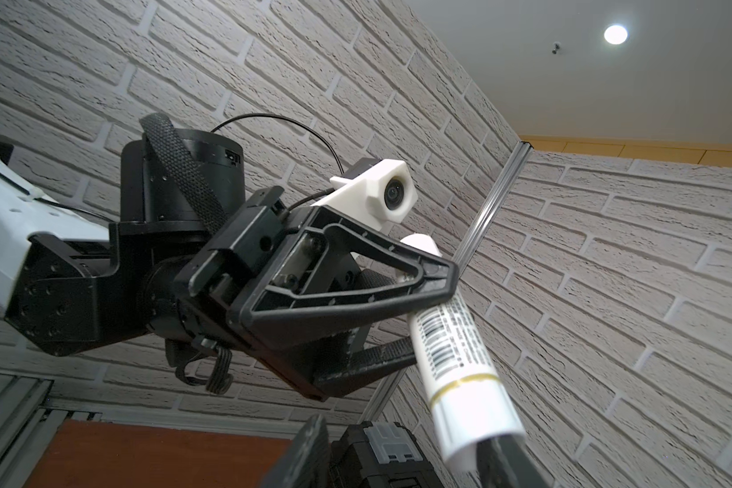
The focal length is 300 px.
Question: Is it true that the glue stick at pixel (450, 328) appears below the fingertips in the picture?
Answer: No.

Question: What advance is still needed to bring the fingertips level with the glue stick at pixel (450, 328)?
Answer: Close to 23mm.

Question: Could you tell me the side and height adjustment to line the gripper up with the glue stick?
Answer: 16mm to the right and 21mm up, then it's aligned.

